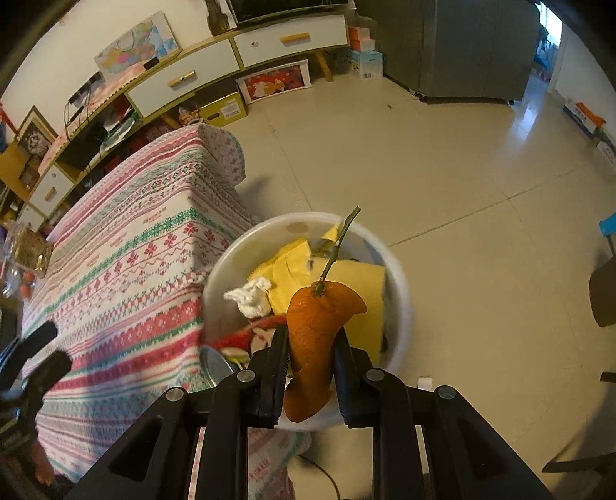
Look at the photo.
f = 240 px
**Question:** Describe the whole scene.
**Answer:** A black gripper holds a piece of orange peel with a green stem above a round white bin that has yellow items and a crumpled white tissue in it. To the left is a surface covered with a patterned, striped cloth, and behind it is a long low cabinet with white drawers. The floor is covered in shiny beige tiles.

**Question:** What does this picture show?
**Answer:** It shows a black gripper holding a piece of orange peel over a white bin on a tiled floor, beside a patterned cloth.

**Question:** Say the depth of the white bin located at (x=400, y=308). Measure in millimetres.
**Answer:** 165 mm

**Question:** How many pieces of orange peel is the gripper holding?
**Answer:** The gripper is holding one piece of orange peel.

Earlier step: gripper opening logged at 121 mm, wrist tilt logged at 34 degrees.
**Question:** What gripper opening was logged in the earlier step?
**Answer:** The logged gripper opening was 121 mm.

